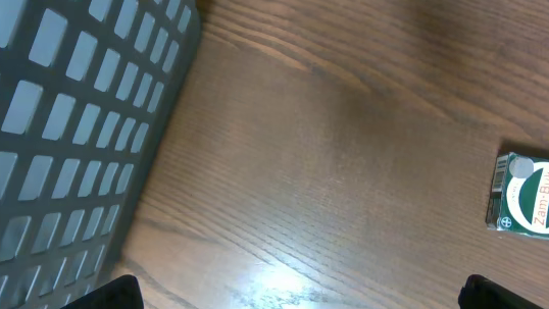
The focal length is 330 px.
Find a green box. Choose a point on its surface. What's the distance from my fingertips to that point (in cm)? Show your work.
Where the fingertips would meet: pixel (293, 295), depth ≈ 9.5 cm
Green box: pixel (541, 187), depth ≈ 25.7 cm
Forward = object depth - fingertip depth = 25.7 - 9.5 = 16.2 cm
Right of the fingertips ≈ 19.2 cm
Down from the fingertips ≈ -2.7 cm
Straight-line distance = √(forward² + right² + down²) = √(16.2² + 19.2² + (-2.7)²) = 25.3 cm
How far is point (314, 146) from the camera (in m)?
0.31
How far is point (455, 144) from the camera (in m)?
0.29
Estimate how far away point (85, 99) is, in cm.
19.3
